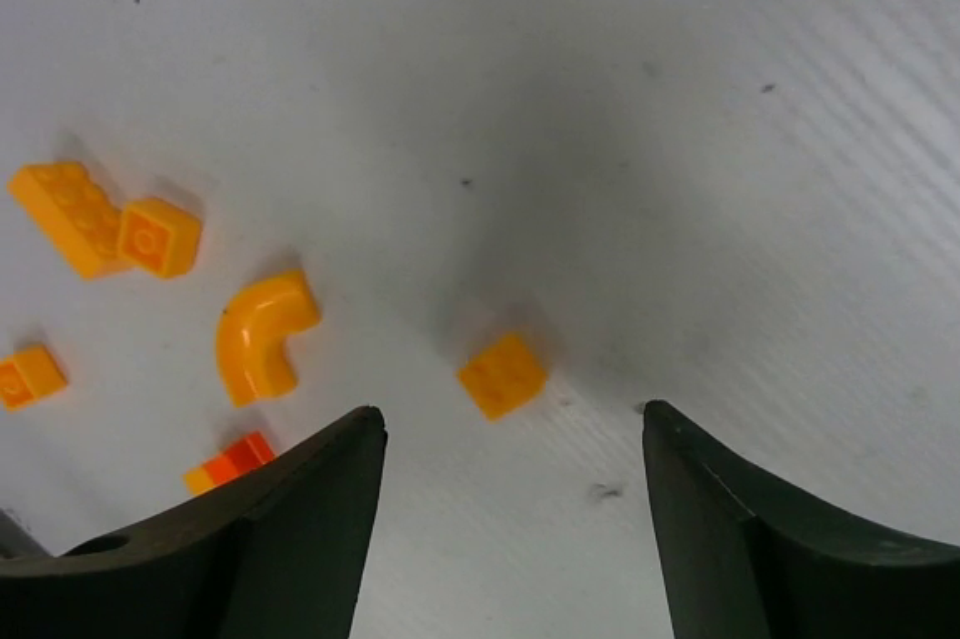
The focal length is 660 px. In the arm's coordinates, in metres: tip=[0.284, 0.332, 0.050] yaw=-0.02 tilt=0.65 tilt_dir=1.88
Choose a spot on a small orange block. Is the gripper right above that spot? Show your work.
Small orange block: pixel (501, 375)
Where the gripper would land: (529, 394)
Error right in the image ~ -0.007 m
Error up in the image ~ 0.005 m
Image right, in the arm's axes = (cos(yaw), sin(yaw)) = (cos(-0.02), sin(-0.02)) = (1.000, -0.020)
Image up, in the arm's axes = (-sin(yaw), cos(yaw)) = (0.020, 1.000)
Move = error right * image right + error up * image up = -0.007 * (1.000, -0.020) + 0.005 * (0.020, 1.000) = (-0.007, 0.005) m
Target = tip + move = (0.284, 0.332) + (-0.007, 0.005) = (0.277, 0.337) m
Distance to move = sqrt((-0.007)**2 + 0.005**2) = 0.009 m
Lined up (within 0.02 m)? 0.009 < 0.02, so yes
